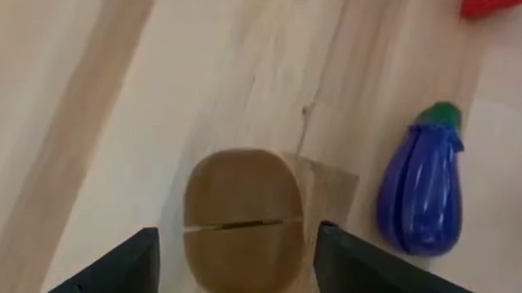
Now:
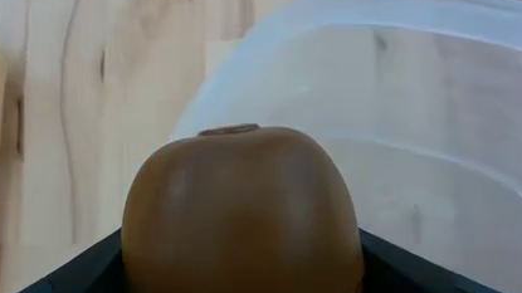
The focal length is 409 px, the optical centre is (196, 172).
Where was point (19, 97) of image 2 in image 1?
out of view
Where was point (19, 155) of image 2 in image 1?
out of view
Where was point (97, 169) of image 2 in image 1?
out of view
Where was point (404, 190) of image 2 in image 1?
out of view
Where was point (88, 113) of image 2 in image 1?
out of view
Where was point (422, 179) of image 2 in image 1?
out of view
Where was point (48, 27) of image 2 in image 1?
out of view
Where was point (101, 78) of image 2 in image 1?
out of view
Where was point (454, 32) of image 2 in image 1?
out of view
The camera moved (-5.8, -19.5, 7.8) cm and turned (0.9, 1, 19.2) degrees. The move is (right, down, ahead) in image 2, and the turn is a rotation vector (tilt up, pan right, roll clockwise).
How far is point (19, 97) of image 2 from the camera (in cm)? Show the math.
In image 1: out of view, so can't triangulate
Estimated depth ≈ 17.7 cm
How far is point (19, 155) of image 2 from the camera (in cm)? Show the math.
In image 1: out of view, so can't triangulate
Estimated depth ≈ 17.3 cm
